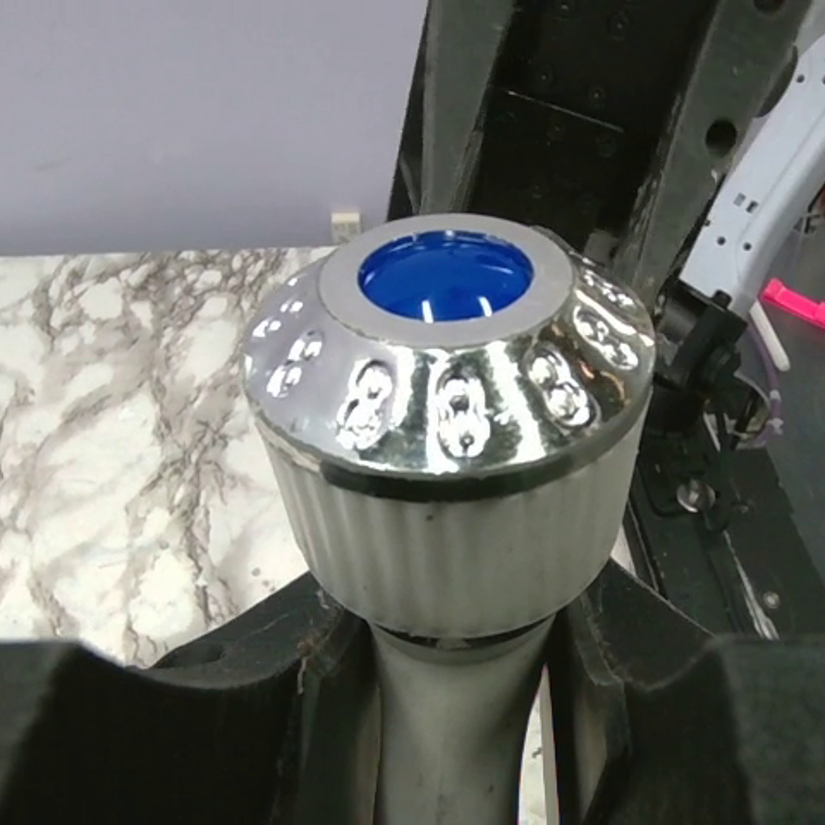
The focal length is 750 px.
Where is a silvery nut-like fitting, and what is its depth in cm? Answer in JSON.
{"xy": [451, 353], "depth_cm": 5.7}
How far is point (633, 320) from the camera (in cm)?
6.8
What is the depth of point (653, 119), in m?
0.199
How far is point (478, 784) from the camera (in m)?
0.101
